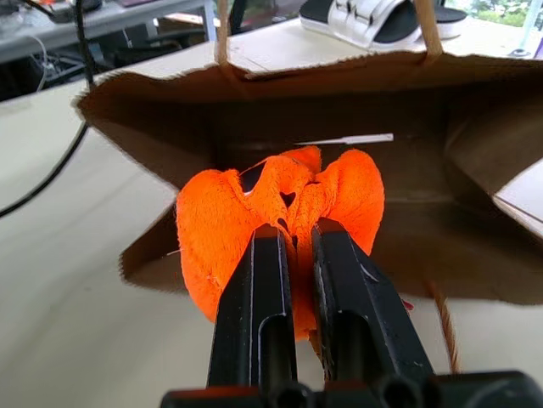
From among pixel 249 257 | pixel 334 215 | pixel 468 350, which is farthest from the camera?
pixel 468 350

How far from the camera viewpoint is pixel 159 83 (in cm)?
14.0

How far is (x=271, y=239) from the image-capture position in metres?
0.09

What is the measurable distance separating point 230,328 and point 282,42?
594 mm

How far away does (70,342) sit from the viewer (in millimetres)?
205

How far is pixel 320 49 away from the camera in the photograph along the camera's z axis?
526 millimetres

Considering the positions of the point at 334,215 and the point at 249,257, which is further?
the point at 334,215

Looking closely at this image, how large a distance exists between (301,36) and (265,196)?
557 mm

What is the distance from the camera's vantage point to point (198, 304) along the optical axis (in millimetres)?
109

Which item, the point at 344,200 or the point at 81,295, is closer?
the point at 344,200

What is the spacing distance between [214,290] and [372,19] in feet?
1.66

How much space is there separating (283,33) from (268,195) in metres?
0.59

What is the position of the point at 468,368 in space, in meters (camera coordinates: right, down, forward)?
(0.109, 0.088, 0.177)

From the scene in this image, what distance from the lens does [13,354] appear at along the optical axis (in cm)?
20.3

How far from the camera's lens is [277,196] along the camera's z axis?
4.22 inches

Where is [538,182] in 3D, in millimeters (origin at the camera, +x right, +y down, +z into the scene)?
(216, -18, 262)

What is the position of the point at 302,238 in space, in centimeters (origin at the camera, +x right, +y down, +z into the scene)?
(1.0, 1.0, 9.9)

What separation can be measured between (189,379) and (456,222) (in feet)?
0.66

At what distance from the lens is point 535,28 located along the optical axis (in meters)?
0.43

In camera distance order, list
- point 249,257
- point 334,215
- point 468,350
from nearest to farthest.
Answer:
point 249,257 < point 334,215 < point 468,350

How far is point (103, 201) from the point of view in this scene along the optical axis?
301 mm

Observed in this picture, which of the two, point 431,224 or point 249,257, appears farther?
point 431,224
